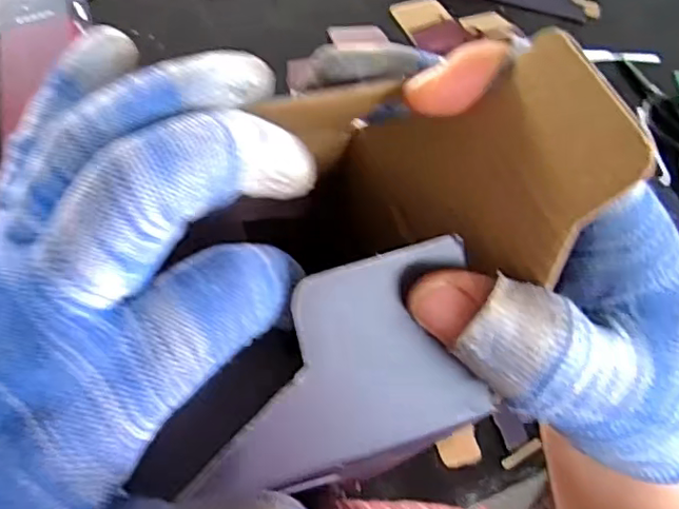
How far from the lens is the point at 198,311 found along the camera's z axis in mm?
137

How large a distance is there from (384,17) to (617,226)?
95.3cm

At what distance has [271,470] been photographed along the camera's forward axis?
0.529 feet

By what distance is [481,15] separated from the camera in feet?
3.398

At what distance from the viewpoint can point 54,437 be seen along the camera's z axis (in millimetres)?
128

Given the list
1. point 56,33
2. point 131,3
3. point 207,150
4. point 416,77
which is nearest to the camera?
point 207,150

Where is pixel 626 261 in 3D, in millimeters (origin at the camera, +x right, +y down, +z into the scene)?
(74, 1, 166)

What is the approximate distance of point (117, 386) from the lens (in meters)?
0.131

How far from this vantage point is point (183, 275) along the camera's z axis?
0.463 ft

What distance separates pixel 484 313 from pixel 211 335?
0.210ft

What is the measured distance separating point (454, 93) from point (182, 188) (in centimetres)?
7.7

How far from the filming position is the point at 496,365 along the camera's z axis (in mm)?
151

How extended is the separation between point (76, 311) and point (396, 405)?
0.293 feet

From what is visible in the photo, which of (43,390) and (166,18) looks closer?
(43,390)

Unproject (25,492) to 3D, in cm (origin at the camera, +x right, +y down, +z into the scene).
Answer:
(-6.6, 5.0, 12.8)

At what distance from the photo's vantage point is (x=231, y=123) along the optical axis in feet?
0.434

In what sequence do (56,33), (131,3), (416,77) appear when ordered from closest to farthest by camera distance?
1. (416,77)
2. (56,33)
3. (131,3)

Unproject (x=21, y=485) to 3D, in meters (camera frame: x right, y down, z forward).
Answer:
(-0.067, 0.048, 0.128)

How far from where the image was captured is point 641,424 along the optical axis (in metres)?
0.167

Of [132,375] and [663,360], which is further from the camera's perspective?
[663,360]

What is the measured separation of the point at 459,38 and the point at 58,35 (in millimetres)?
633

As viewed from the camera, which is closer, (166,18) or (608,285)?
(608,285)
